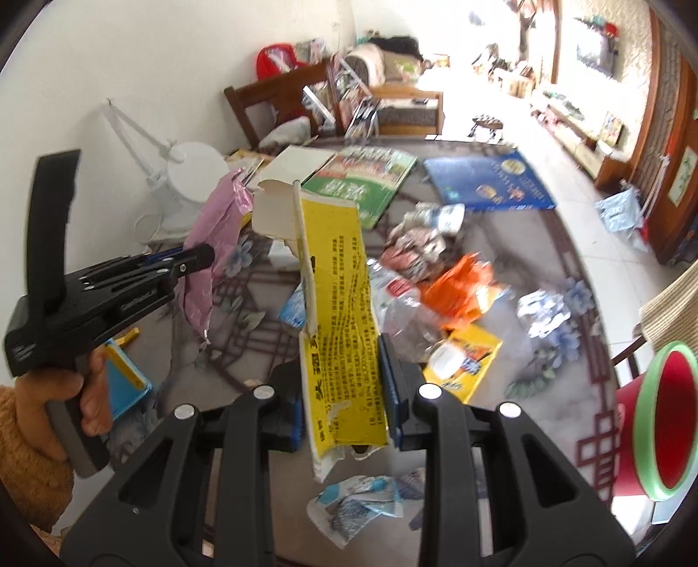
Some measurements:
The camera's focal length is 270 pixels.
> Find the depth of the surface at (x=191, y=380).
30.8 cm
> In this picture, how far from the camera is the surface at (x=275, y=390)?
8.0 cm
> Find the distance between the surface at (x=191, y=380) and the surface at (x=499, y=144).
84.7 cm
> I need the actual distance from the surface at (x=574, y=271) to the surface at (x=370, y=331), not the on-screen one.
42.0 cm
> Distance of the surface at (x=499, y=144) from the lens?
58.1 cm
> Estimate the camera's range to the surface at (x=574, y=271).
32.1 cm
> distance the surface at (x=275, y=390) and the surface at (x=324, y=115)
115.2 cm
